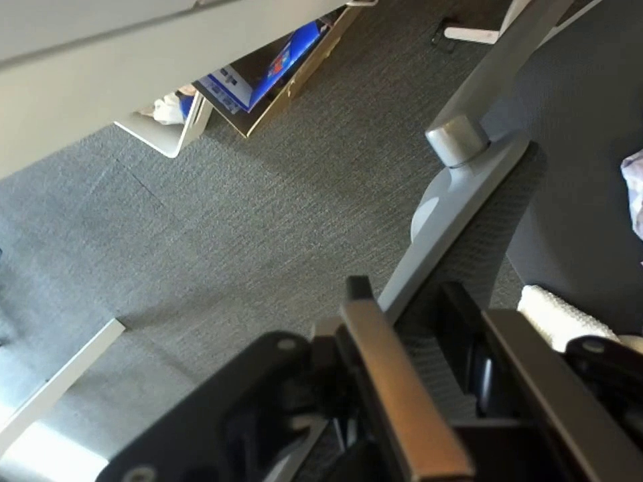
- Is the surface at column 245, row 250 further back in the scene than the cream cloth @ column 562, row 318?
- yes
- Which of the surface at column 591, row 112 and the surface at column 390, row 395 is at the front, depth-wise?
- the surface at column 390, row 395
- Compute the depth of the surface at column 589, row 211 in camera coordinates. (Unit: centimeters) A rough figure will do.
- 42 centimetres
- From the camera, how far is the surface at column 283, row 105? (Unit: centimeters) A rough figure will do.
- 118 centimetres
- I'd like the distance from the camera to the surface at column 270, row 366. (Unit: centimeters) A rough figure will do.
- 11 centimetres
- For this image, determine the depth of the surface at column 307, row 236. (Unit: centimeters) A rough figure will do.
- 148 centimetres
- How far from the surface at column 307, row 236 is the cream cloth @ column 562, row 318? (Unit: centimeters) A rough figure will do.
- 105 centimetres
